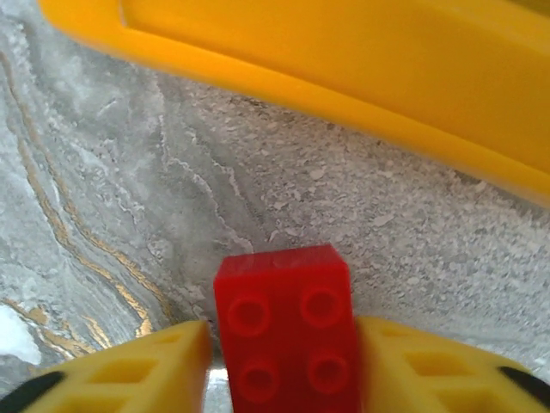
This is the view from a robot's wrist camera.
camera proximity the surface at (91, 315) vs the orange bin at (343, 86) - the orange bin at (343, 86)
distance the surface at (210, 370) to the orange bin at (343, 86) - 87 mm
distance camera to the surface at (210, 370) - 99 mm
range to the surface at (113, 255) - 94 mm
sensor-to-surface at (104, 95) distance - 89 mm
